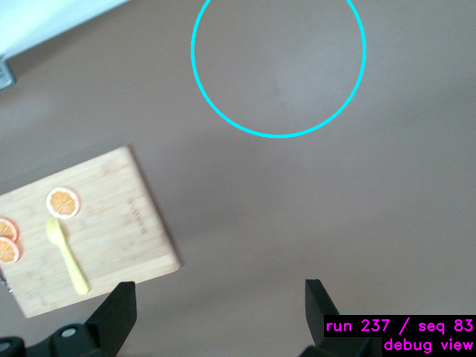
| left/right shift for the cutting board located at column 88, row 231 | Left: 25 cm |
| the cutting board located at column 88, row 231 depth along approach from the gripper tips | 34 cm |
